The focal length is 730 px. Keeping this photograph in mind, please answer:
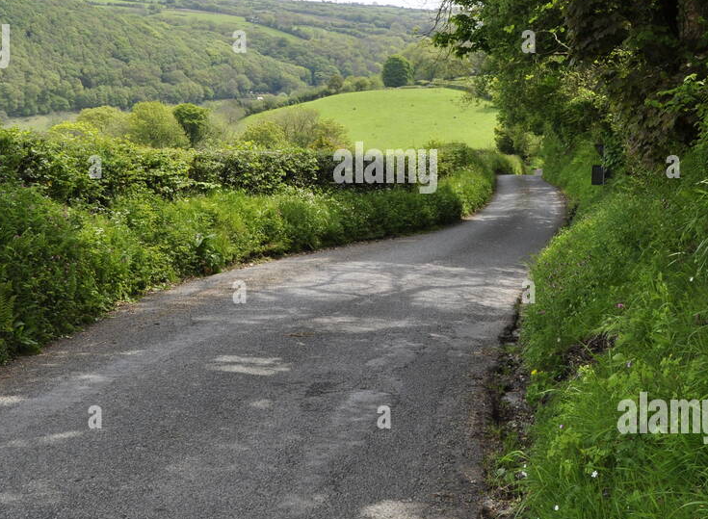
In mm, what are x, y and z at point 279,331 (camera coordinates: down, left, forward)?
(920, 947, 9513)

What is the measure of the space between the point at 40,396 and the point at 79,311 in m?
2.94

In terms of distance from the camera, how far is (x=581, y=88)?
22.0 m

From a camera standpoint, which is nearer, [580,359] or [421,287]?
[580,359]

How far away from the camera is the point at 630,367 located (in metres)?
4.95

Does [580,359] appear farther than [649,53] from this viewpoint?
No

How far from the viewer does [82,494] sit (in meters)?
4.86

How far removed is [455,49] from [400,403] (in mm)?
18966

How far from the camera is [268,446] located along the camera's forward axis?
5.71 m

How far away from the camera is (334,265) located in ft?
52.8

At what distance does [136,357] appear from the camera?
8279 mm

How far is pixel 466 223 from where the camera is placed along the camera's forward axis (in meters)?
28.5

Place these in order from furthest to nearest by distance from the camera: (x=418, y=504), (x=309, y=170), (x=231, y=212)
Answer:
(x=309, y=170) > (x=231, y=212) > (x=418, y=504)

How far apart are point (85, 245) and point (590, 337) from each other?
23.4 ft

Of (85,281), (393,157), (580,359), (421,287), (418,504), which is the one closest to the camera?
(418,504)

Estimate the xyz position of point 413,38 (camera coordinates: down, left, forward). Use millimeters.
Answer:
(-7766, -2102, 24920)

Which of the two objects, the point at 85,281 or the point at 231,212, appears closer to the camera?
the point at 85,281

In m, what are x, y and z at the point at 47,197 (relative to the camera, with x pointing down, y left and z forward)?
(-1.00, 4.87, 11.78)

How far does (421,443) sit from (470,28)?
63.0 ft

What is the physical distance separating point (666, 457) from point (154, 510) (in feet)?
9.86

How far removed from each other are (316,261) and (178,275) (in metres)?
4.15

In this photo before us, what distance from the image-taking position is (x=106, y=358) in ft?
27.2

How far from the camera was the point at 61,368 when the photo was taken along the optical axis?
7.93 m
